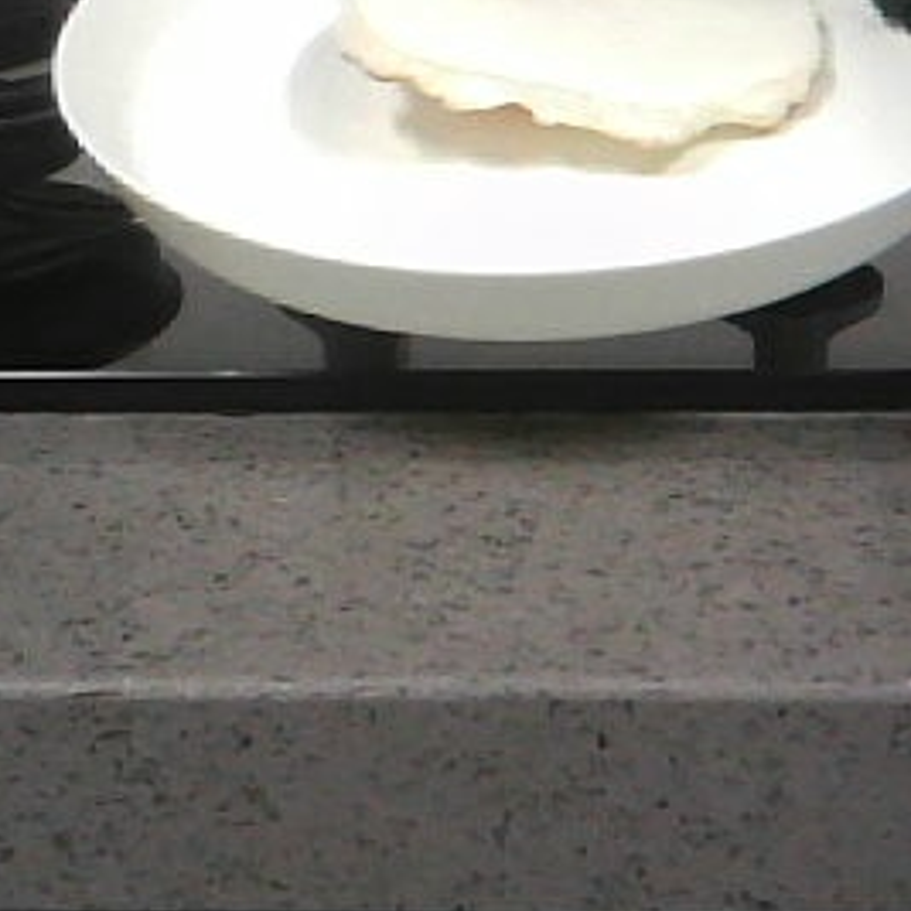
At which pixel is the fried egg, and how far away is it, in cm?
(649, 5), 53.6 cm
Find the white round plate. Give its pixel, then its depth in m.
(544, 90), 0.297 m
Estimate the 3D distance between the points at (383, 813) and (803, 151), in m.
0.145
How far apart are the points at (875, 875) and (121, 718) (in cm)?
11.0
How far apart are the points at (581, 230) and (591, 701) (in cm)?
9.4
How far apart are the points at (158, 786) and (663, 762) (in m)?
0.072
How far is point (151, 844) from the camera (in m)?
0.242
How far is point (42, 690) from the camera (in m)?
0.233
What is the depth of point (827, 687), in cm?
23.1
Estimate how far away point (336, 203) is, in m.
0.303
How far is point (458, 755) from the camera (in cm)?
23.6
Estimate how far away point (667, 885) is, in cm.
24.3
